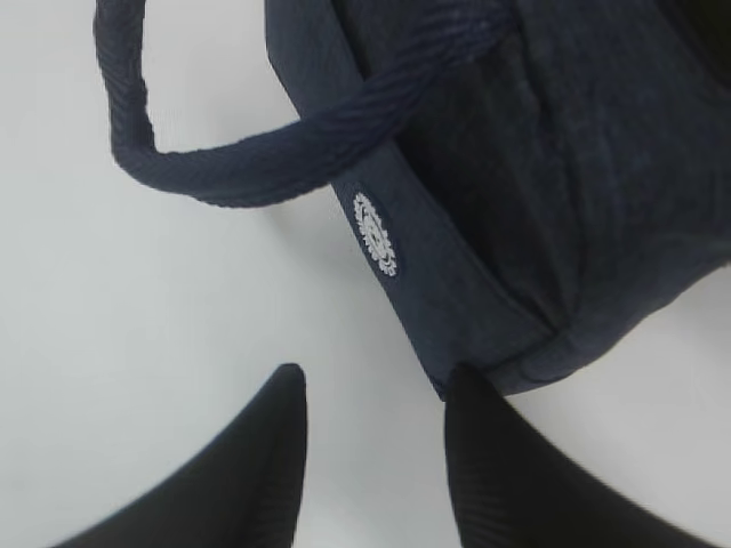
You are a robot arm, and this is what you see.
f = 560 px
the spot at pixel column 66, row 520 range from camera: 23.8cm
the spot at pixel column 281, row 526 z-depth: 9.3cm
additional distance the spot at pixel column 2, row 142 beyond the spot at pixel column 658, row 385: 4.9cm
